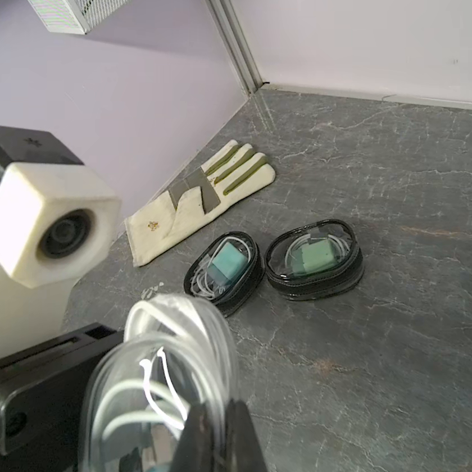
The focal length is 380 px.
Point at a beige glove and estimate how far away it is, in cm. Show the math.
Position in the image: (236, 172)
Opposite edges: (129, 240), (263, 153)
Apparent size = √((263 - 129)² + (240 - 153)²) = 160 px
Physical size ≈ 25.6 cm
Depth = focal length × physical size / apparent size = 380 × 25.6 / 160 = 60.8 cm
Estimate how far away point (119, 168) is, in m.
0.674
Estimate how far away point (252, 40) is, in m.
0.743
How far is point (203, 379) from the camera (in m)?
0.099
